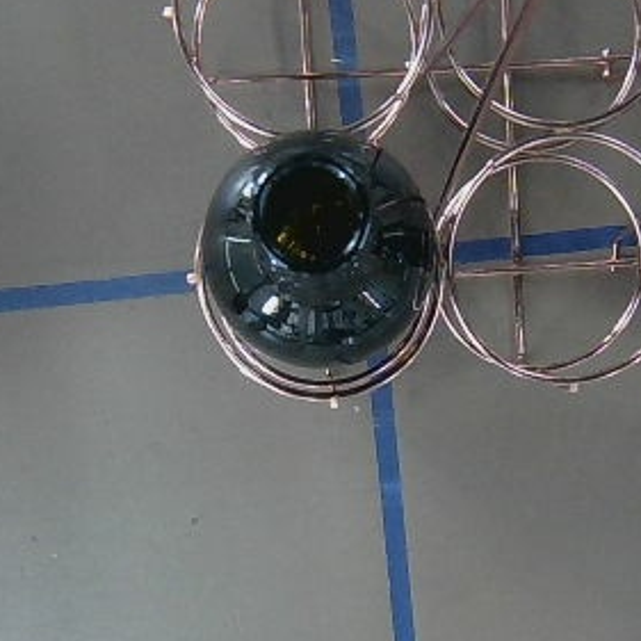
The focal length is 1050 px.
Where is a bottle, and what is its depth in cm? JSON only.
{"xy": [318, 242], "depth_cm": 22.6}
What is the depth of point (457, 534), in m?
0.501
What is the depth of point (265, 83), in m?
0.463
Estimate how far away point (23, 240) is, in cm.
46.9
